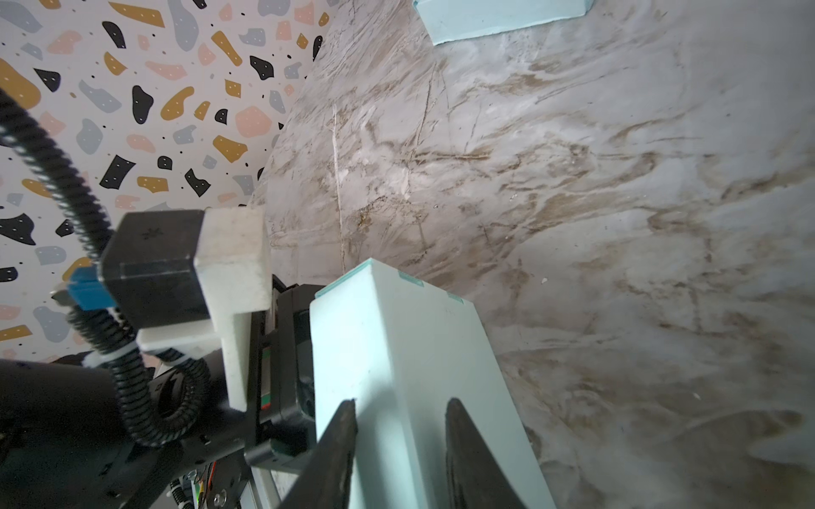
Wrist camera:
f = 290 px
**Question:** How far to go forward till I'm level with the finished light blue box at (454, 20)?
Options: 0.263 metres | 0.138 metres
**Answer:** 0.263 metres

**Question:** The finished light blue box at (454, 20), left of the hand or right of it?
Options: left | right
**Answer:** right

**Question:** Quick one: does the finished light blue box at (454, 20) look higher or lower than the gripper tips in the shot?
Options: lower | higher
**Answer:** higher

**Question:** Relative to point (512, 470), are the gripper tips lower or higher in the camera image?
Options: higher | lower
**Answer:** higher

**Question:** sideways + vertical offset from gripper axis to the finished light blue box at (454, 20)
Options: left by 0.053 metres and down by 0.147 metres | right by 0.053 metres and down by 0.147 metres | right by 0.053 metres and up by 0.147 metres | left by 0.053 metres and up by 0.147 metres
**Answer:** right by 0.053 metres and up by 0.147 metres

